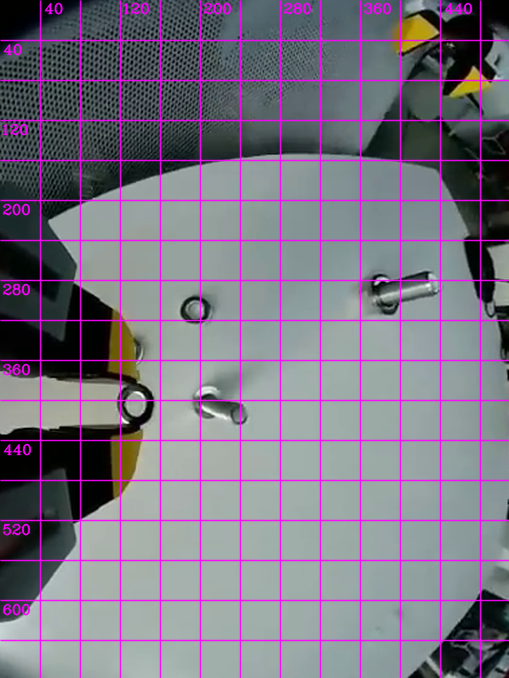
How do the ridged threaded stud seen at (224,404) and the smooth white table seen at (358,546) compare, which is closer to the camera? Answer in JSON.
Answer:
{"result": "ridged threaded stud"}
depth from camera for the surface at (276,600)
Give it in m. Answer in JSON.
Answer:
{"result_m": 0.165}
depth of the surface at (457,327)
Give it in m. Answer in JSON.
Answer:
{"result_m": 0.301}
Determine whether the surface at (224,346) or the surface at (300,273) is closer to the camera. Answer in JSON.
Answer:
{"result": "surface at (224,346)"}
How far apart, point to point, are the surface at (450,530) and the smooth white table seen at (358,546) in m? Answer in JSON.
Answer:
{"result_m": 0.228}
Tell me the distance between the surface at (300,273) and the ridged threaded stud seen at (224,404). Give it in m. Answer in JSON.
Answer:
{"result_m": 0.122}
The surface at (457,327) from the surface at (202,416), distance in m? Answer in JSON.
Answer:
{"result_m": 0.329}
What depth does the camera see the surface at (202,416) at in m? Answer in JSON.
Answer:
{"result_m": 0.163}
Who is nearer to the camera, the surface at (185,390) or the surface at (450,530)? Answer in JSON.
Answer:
{"result": "surface at (185,390)"}
